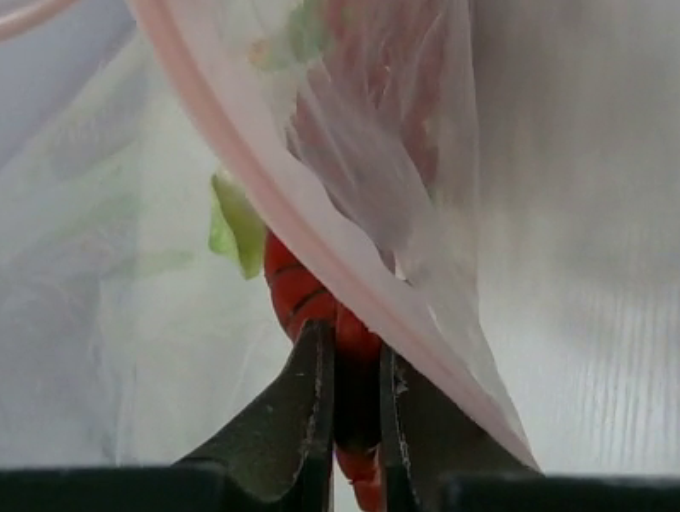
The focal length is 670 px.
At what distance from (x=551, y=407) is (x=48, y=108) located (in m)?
0.660

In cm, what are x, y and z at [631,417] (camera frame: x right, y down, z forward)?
(11.7, 6.5, 26.2)

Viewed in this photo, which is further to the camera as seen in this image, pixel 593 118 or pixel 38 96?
pixel 38 96

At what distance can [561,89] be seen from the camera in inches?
11.65

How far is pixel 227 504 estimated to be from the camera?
0.127 feet

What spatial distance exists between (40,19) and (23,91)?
82mm

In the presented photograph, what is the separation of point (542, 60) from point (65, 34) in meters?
0.628

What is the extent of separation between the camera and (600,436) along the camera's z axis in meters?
0.273

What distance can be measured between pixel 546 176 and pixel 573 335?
73 millimetres

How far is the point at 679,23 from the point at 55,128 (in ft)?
2.215

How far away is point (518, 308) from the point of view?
0.312 m

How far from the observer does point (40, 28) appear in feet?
2.458

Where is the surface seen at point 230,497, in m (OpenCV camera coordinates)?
(-0.006, 0.014, 0.040)

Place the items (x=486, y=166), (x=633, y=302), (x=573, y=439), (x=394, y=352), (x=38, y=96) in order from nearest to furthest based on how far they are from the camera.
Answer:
1. (x=394, y=352)
2. (x=633, y=302)
3. (x=573, y=439)
4. (x=486, y=166)
5. (x=38, y=96)

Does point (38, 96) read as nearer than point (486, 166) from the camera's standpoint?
No

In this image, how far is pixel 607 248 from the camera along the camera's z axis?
27.4 cm

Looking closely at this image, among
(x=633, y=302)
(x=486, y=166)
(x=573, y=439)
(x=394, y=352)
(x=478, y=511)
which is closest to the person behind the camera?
(x=478, y=511)

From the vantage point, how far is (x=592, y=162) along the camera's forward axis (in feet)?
0.922

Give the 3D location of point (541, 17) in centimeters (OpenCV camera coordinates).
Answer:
(9.5, -11.2, 30.7)

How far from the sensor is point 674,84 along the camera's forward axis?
0.252 metres

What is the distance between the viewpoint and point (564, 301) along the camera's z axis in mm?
290

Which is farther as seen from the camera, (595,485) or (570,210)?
(570,210)

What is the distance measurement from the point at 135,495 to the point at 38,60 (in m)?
0.815
